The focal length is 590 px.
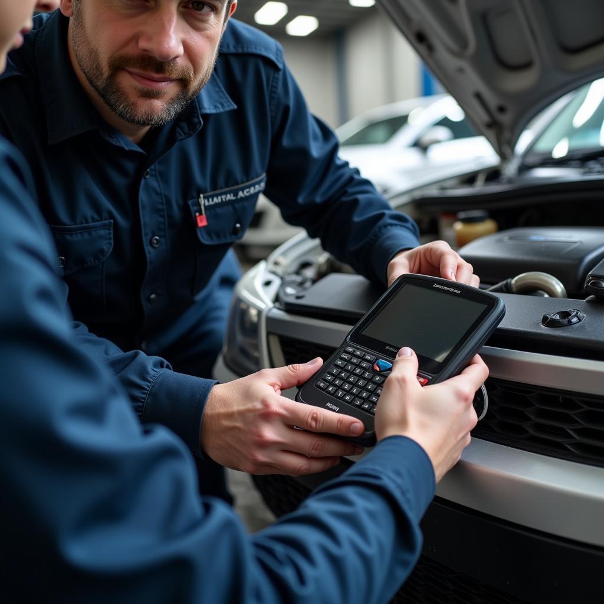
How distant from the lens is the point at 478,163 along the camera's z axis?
202cm

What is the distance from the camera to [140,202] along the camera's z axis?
1090 mm

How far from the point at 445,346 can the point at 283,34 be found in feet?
35.0

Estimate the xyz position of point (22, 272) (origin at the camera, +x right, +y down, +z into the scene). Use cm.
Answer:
(-18, -2, 39)

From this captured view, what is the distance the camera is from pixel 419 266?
3.38ft

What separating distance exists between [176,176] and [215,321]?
0.45 m

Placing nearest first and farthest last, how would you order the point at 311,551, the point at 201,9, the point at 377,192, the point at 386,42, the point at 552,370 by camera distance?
the point at 311,551
the point at 552,370
the point at 201,9
the point at 377,192
the point at 386,42

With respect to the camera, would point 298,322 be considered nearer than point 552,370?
No

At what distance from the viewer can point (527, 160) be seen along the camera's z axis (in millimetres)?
1860

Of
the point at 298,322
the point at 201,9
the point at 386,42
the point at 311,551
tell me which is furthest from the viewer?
the point at 386,42

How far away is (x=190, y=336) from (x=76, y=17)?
28.7 inches

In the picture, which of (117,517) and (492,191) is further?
(492,191)

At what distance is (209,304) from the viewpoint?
1.46 m

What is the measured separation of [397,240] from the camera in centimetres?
111

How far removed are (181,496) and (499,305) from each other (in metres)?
0.50

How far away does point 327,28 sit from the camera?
1016 centimetres

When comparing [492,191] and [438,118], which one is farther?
[438,118]

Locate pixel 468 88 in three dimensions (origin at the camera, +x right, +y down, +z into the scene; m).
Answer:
(0.46, -0.59, 1.62)

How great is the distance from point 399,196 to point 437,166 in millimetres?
1916

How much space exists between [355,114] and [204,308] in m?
9.59

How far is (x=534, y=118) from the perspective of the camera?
1672 millimetres

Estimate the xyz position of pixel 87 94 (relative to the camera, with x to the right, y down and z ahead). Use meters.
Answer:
(-0.37, -0.36, 1.03)

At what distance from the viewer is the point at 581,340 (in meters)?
0.75
